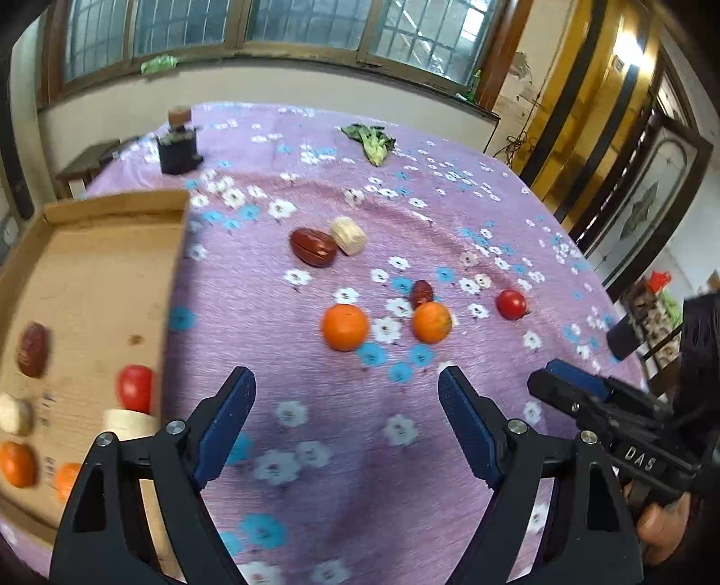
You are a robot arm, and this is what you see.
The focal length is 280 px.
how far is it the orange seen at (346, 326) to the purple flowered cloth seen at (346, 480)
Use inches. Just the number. 4.0
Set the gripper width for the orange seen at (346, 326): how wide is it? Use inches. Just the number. 1.3
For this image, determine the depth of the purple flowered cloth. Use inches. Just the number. 5.5
